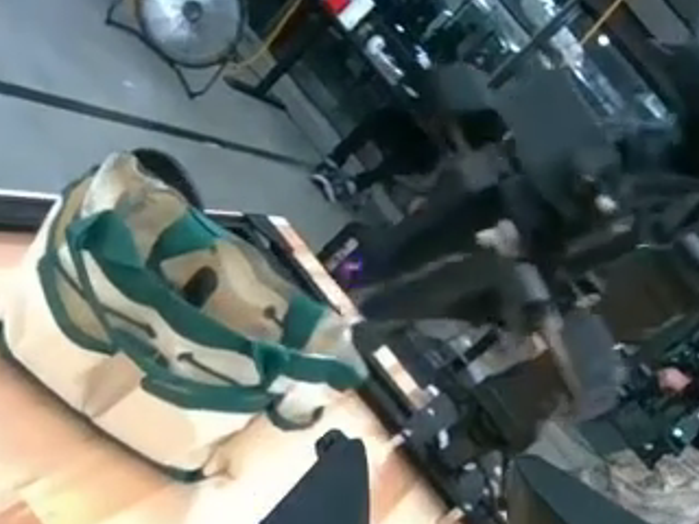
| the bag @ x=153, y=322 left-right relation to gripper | left |
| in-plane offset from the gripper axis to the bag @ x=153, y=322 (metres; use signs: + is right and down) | -0.14, 0.05 |
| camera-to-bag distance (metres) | 0.39 |
